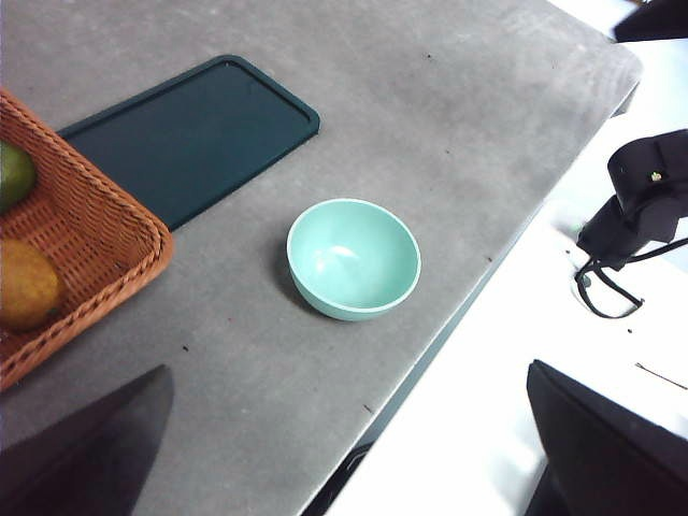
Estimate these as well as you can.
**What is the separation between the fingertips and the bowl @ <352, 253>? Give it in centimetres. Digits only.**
36.7

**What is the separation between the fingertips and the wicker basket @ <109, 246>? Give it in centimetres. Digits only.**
36.2

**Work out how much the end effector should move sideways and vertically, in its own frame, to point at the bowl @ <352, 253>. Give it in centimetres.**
left 0.1 and down 9.5

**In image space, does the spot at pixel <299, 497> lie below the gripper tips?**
yes

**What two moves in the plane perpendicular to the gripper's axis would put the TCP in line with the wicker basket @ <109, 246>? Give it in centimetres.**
left 20.7 and down 6.5

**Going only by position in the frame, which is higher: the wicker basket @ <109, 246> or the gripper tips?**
the wicker basket @ <109, 246>

